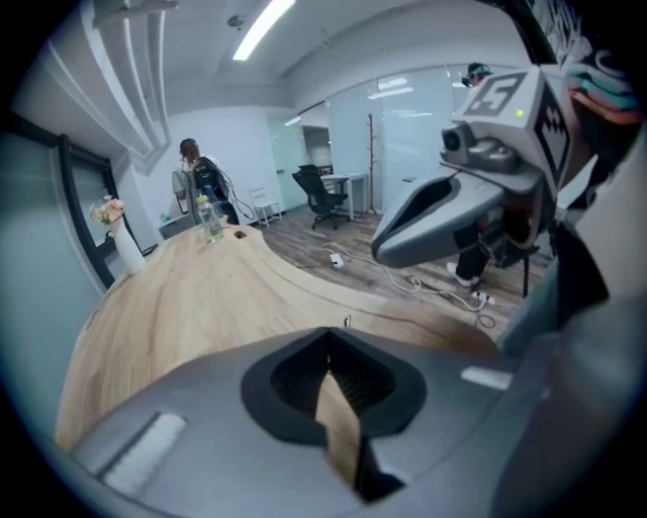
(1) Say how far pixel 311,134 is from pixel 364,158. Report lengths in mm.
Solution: 1924 mm.
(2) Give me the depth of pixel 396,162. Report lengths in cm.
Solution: 226.5 cm.
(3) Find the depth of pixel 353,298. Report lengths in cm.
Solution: 21.4 cm.
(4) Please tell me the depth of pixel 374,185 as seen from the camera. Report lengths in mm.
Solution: 2739 mm.
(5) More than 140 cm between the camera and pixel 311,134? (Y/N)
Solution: Y.
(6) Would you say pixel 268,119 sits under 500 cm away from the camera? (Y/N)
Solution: Y.
